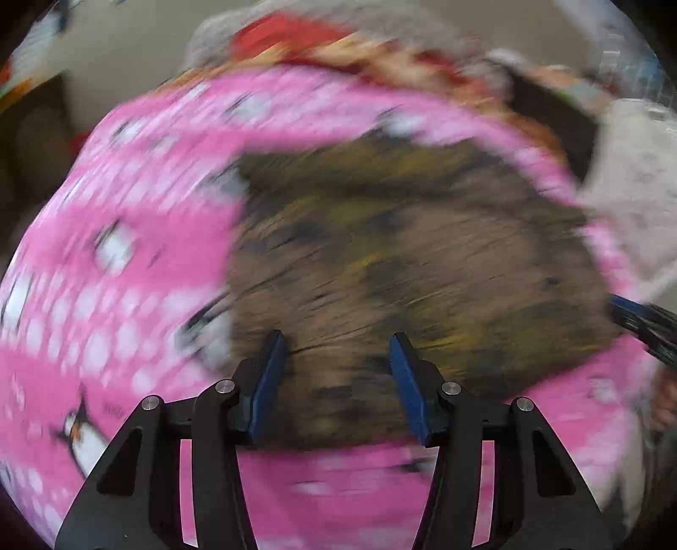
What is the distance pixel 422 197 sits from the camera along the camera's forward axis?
21.6 cm

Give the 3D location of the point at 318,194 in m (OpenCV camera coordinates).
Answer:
(-0.013, -0.064, 0.194)

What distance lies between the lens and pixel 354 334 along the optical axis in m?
0.14

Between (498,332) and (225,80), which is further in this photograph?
(225,80)

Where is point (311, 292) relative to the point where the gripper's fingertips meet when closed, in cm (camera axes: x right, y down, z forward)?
(-1.3, -2.6, 1.8)

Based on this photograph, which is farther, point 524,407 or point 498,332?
point 498,332

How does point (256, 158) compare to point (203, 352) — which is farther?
point (256, 158)

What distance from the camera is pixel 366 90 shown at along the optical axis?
0.32m

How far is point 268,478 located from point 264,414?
5.4cm

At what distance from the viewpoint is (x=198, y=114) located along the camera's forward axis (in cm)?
24.6

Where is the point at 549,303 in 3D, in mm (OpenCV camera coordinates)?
(197, 24, 178)

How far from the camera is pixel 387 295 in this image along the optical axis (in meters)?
0.15

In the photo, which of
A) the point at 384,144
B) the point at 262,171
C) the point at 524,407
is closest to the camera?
the point at 524,407

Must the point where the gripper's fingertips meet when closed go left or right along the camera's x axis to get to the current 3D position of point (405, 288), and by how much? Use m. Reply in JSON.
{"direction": "right", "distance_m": 0.045}

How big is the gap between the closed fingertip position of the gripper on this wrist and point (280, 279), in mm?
50

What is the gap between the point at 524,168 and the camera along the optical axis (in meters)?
0.32

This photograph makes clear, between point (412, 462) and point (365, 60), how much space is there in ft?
1.64

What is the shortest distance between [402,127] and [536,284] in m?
0.24

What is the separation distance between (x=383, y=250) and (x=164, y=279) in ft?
0.48

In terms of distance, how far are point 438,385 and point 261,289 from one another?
106 millimetres

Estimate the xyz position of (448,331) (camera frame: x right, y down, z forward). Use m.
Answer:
(0.070, 0.033, 0.147)

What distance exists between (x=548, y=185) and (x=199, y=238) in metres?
0.54

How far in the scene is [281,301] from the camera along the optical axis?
14.3cm

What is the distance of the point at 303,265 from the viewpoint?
0.517ft

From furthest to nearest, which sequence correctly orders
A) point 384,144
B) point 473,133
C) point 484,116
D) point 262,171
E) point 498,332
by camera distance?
1. point 484,116
2. point 473,133
3. point 384,144
4. point 262,171
5. point 498,332

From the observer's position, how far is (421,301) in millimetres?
156

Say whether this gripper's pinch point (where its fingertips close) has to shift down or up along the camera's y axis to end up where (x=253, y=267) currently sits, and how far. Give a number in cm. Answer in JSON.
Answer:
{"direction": "up", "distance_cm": 4.1}
